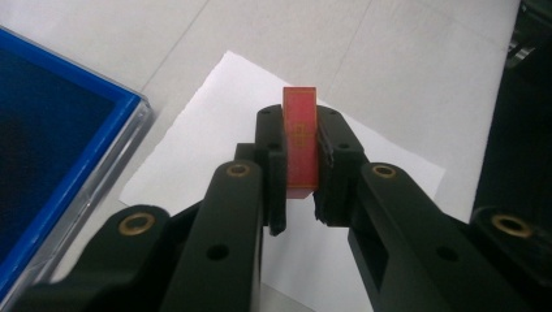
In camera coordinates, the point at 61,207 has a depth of 11.8cm.
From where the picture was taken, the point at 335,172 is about 8.5cm away.
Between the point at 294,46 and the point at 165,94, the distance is 8.3cm.
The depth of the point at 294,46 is 17.6cm.
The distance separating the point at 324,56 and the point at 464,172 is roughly 11.2cm.
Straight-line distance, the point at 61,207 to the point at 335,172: 11.4cm.
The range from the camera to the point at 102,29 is 15.7cm.
